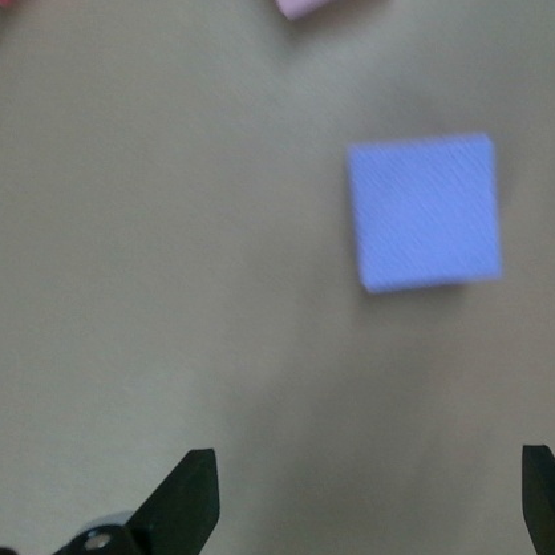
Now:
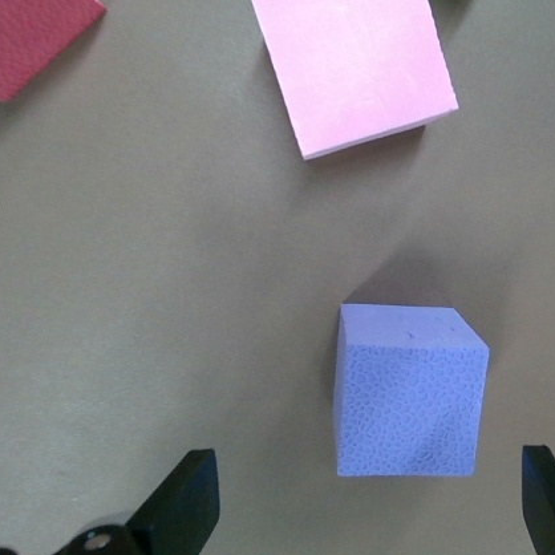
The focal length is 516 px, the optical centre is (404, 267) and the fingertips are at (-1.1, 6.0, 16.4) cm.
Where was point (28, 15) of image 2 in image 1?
out of view
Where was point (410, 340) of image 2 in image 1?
[412, 142]
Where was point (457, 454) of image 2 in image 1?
[477, 249]
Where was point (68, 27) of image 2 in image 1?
out of view
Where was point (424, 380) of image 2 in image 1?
[430, 173]
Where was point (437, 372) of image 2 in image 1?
[441, 164]
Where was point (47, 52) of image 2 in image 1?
out of view
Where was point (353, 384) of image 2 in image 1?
[362, 187]
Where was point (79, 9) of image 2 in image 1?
out of view
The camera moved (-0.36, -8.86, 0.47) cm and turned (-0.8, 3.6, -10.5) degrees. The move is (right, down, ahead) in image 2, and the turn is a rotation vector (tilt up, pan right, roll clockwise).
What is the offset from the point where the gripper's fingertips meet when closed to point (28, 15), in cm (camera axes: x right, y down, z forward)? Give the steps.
In image 1: out of view, so can't triangulate
Estimated depth ≈ 18.8 cm
Right of the camera ≈ -13.9 cm
Down from the camera ≈ -9.3 cm
From the fingertips = (right, down, depth) - fingertips = (-13.9, -9.3, 18.8) - (-1.1, 6.0, 16.4) = (-12.8, -15.3, 2.4) cm
Is that point where the fingertips would close? no
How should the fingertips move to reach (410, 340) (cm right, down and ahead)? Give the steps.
In image 1: (412, 142)
Lens distortion: small
Without the rotation = (412, 142) rotated by (0.8, -3.6, 10.5) degrees = (403, 135)
Disparity in y = 135 - 340 = -205 px
Pixels from centre = 135 - 267 = -132 px
Depth = (focal length · move down - pixels from centre · move ahead) / disparity = (516 · (-8.86) - (-132) · 0.47) / (-205) = (-4571.76 - (-62.04)) / (-205) = -4509.72 / (-205) = 22.0 cm
Right of the camera = (x - centre x) · depth / focal length = (410 - 404) · 22.0 / 516 = 0.3 cm
Down from the camera = (y - centre y) · depth / focal length = (340 - 267) · 22.0 / 516 = 3.1 cm
From the fingertips = (right, down, depth) - fingertips = (0.3, 3.1, 22.0) - (-1.1, 6.0, 16.4) = (1.4, -2.9, 5.6) cm
Is that point where the fingertips would close? no
